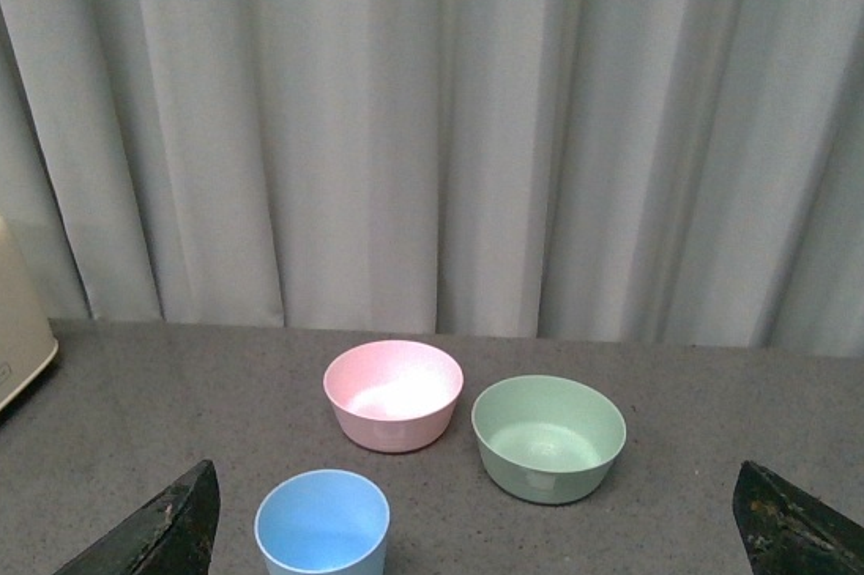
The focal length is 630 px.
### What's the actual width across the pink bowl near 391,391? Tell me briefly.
roughly 113mm

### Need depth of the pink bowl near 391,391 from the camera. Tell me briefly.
About 599mm.

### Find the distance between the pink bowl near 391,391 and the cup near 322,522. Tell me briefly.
207mm

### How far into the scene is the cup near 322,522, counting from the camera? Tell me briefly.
Approximately 407mm.

